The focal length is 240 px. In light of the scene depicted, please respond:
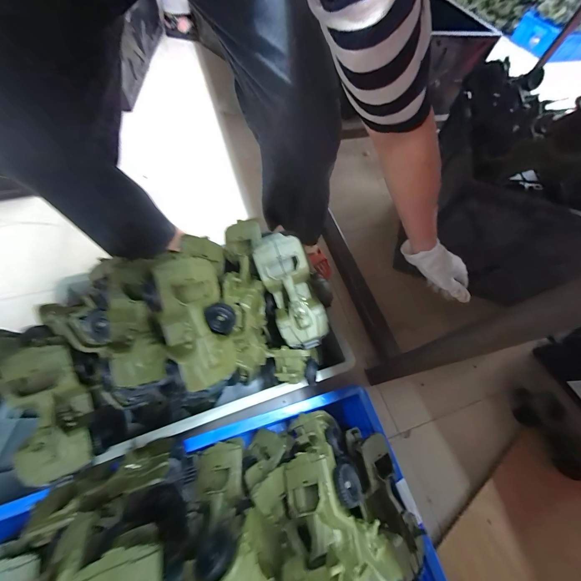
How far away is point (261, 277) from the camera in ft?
1.28

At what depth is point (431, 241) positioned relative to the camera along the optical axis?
1.392 ft

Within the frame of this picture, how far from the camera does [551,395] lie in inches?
23.40

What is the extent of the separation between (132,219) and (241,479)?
51.1 centimetres

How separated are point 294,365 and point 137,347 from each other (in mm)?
234

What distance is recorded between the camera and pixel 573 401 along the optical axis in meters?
0.64

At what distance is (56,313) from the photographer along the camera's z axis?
0.37 meters

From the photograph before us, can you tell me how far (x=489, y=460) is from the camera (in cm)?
56.7

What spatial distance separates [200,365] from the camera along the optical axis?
31.1 centimetres

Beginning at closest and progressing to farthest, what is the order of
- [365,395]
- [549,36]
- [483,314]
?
[365,395]
[483,314]
[549,36]

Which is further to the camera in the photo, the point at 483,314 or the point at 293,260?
the point at 483,314

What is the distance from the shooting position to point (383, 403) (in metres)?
0.60

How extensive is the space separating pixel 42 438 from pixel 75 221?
343 mm

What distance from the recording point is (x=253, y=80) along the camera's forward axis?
0.38 meters

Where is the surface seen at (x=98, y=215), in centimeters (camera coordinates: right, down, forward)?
(-35.9, -13.9, 45.8)

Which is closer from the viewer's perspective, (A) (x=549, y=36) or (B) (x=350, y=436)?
(B) (x=350, y=436)

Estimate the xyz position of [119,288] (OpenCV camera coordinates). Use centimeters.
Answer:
(-23.2, -0.3, 33.3)

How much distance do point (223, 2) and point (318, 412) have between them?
2.060 feet

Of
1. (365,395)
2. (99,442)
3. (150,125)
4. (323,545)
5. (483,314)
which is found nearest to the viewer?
(323,545)

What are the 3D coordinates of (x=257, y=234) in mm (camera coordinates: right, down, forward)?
(-58, -97, 425)

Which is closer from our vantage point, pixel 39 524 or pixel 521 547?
pixel 39 524

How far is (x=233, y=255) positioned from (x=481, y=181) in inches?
20.73

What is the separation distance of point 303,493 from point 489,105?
85.4 centimetres
